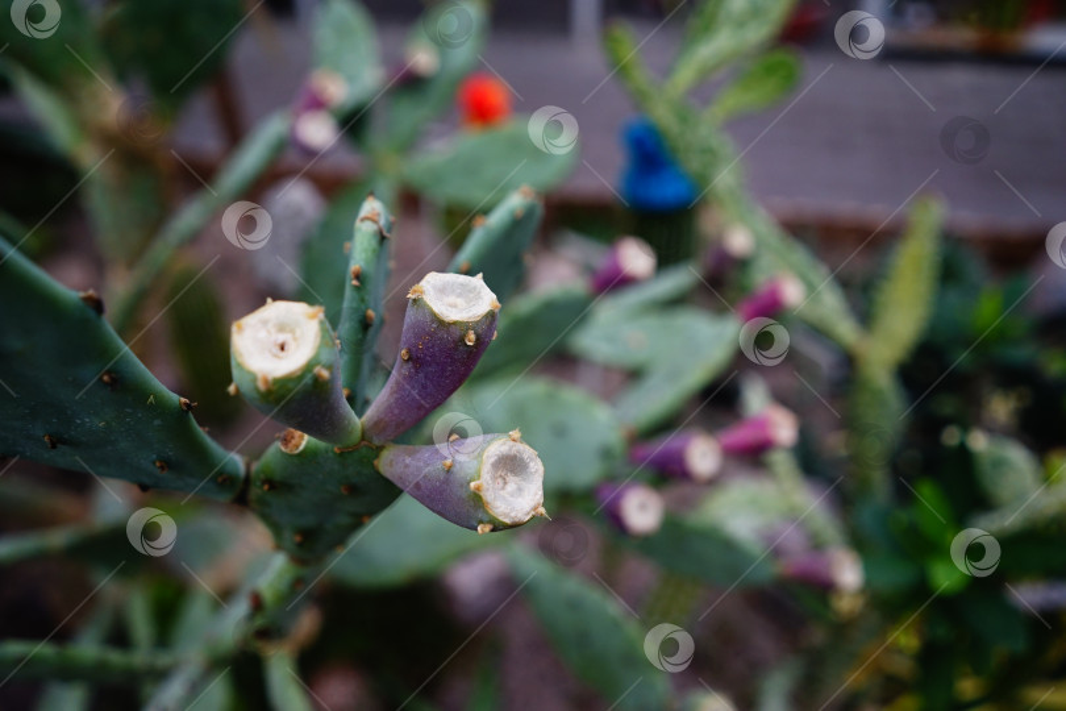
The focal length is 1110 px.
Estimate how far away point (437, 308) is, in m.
0.276
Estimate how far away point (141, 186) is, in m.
0.864
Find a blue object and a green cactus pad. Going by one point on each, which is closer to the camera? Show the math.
Blue object: pixel (653, 171), depth ≈ 87.9 cm
Green cactus pad: pixel (363, 295), depth ≈ 32.4 cm
Depths: 32.4 < 87.9
Closer to the camera: green cactus pad
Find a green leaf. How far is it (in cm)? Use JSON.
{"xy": [907, 290], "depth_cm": 72.8}
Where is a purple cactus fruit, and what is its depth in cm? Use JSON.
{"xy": [433, 350], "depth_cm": 28.2}
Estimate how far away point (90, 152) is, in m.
0.823
